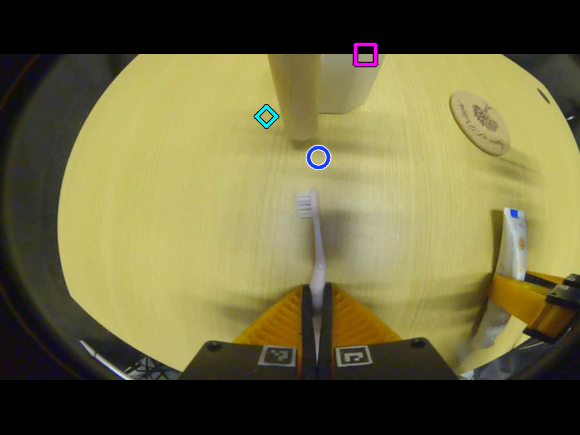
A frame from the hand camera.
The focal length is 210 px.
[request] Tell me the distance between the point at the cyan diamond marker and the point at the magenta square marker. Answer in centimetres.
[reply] My estimate is 11.0 cm.
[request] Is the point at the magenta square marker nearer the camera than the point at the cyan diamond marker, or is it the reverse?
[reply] Going with the point at the magenta square marker.
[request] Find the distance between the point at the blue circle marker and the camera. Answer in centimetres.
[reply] 16.2 cm from the camera.
